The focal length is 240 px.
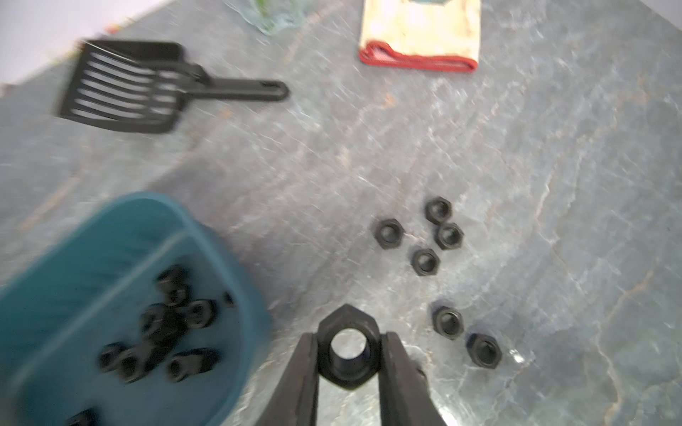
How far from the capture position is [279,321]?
0.686ft

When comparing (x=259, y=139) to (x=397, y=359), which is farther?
(x=259, y=139)

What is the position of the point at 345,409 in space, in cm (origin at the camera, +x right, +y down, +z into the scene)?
(0.1, 14.8, 18.8)

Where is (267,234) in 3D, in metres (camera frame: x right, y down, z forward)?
(-0.073, 0.022, 0.231)

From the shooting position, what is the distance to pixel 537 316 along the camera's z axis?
0.645 feet

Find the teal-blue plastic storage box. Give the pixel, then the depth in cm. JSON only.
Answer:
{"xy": [111, 240], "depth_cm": 19.2}

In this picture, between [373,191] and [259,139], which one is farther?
[259,139]

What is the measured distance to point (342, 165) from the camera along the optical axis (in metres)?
0.245

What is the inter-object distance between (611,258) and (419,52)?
25.6 centimetres

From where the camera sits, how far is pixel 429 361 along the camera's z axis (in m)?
0.193

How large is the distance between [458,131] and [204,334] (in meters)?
0.300

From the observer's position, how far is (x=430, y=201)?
21.7cm

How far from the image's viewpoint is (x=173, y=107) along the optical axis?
25.5 cm

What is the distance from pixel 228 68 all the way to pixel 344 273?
265mm

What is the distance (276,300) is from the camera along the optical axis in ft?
0.702

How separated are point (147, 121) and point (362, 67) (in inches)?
9.93

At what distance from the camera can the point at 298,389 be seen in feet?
0.220

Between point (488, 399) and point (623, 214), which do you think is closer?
point (488, 399)
